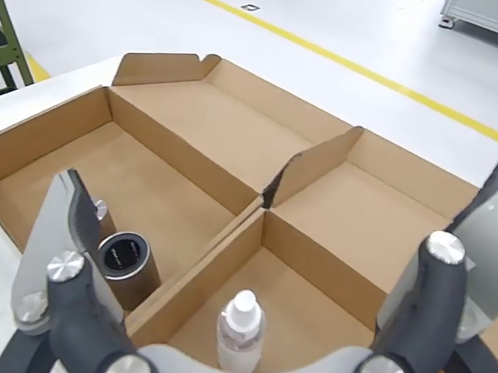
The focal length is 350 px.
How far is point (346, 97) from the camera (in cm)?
173.6
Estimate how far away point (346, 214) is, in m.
0.406
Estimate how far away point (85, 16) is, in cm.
227.1
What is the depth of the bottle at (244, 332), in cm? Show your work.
Physical size: about 3.7 cm
Edges: (215, 332), (264, 332)
Size in the image = 264 - 215 = 49 px
Distance = focal length * physical size / size in the image = 350 * 3.7 / 49 = 26.4 cm
